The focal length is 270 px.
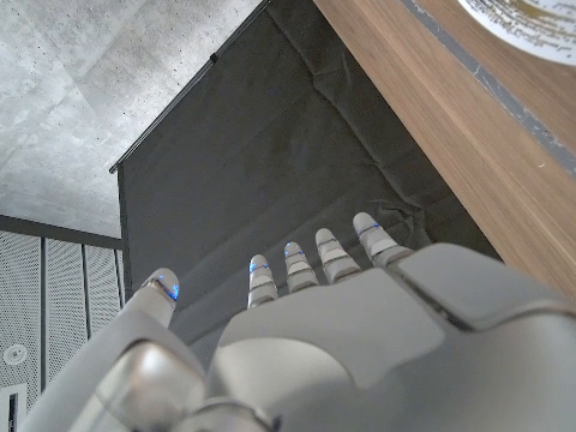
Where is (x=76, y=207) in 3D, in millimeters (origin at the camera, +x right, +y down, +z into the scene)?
(-1086, -42, 1270)

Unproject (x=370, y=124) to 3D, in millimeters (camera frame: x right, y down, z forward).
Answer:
(170, -177, 587)

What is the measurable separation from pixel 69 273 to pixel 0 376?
46.8 cm

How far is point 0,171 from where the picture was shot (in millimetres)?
978

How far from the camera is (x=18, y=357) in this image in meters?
0.955

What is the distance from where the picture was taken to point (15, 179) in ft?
3.378

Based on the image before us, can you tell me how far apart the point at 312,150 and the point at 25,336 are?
4.426ft

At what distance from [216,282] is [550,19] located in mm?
625

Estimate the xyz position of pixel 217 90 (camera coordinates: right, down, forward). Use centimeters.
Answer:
(-23.2, -37.5, 86.2)

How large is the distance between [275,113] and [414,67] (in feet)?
1.285

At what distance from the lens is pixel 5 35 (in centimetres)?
69.6

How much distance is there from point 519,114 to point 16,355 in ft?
5.155

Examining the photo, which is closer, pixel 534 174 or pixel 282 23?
pixel 534 174

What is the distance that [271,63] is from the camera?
0.781 meters

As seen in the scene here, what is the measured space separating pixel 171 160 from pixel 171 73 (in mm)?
333

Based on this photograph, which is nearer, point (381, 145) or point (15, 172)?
point (381, 145)

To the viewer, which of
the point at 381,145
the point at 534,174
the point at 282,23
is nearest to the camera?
the point at 534,174

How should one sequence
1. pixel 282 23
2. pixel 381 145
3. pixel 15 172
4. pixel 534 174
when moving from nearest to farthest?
pixel 534 174, pixel 381 145, pixel 282 23, pixel 15 172

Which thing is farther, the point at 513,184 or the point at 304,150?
the point at 304,150

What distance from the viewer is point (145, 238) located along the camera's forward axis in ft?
2.671

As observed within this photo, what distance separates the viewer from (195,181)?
2.574ft

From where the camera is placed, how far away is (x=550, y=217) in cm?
29.2

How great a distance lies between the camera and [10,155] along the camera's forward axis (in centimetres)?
95.0
